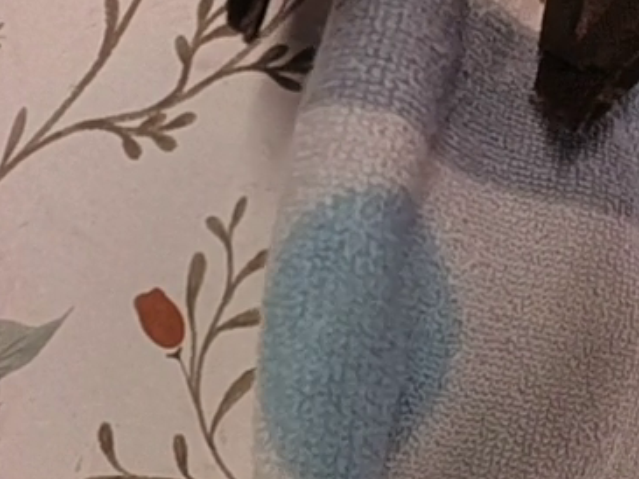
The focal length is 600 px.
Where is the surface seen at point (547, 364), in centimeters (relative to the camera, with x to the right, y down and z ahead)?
(3.8, 2.0, 9.3)

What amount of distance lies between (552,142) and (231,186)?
0.057 meters

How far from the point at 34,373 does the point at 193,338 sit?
0.094 feet

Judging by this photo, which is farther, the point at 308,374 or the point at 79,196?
the point at 79,196

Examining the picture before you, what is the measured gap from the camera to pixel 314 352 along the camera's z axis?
2.87 inches

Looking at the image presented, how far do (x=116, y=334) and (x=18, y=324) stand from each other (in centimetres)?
1.8

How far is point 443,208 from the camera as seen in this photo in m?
0.096

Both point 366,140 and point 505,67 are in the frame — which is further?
point 505,67

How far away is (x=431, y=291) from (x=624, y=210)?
0.134 ft

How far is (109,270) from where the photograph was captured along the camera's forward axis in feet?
0.318

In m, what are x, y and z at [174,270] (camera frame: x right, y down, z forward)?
(-0.025, 0.005, 0.099)

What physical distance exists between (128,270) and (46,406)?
28 millimetres

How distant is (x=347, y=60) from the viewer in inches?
3.16

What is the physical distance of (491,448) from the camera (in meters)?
0.090

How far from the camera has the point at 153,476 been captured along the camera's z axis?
93mm

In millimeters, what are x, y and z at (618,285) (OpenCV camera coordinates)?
(53, 8, 97)

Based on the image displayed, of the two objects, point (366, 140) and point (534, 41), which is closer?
point (366, 140)

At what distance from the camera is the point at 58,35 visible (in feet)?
0.332

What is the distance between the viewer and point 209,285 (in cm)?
10.0

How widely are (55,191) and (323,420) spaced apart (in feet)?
0.202

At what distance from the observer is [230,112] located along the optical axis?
105 mm
